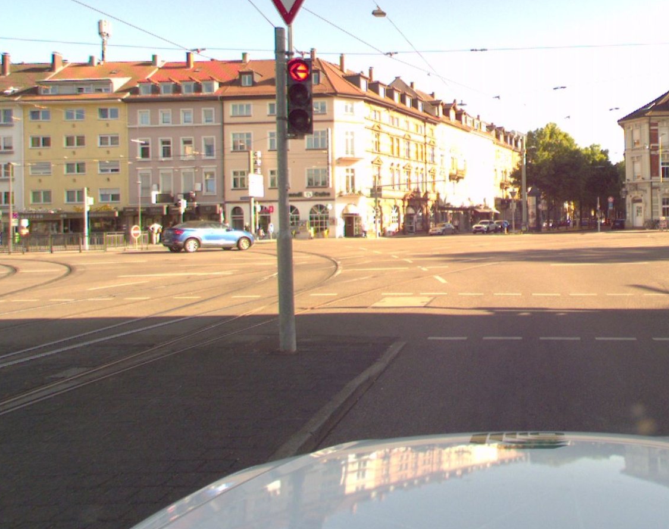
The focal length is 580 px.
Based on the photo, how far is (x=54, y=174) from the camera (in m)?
69.0

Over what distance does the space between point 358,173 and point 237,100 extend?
14.1 metres

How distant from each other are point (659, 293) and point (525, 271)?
4.69m

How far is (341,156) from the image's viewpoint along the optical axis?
59857 millimetres

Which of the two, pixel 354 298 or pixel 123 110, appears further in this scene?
pixel 123 110

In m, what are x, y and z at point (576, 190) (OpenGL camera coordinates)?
(30.83, 9.06, -68.85)

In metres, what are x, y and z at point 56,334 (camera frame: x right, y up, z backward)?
(-3.37, -0.84, -9.06)

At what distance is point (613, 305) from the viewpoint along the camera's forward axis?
28.0 feet

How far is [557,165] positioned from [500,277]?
5618 cm

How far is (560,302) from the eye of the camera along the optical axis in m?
9.18

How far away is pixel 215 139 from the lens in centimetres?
6371

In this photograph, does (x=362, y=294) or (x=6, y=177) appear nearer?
(x=362, y=294)

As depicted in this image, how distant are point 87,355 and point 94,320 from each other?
9.33 feet

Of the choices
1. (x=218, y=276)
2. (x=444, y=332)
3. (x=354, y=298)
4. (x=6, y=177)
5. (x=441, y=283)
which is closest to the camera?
(x=444, y=332)

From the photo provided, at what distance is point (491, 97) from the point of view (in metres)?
18.7

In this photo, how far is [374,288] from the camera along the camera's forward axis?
39.4ft

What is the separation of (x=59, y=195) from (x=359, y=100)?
31.7 m

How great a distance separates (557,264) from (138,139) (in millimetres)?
57617

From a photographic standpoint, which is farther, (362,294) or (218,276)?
(218,276)

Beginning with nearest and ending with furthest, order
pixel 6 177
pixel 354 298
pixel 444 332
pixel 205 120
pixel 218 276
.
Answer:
1. pixel 444 332
2. pixel 354 298
3. pixel 218 276
4. pixel 205 120
5. pixel 6 177

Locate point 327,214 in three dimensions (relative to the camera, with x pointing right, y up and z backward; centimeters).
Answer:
(-13, 497, -6084)

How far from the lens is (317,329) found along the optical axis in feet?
26.2

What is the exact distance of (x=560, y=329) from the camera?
7.06 metres
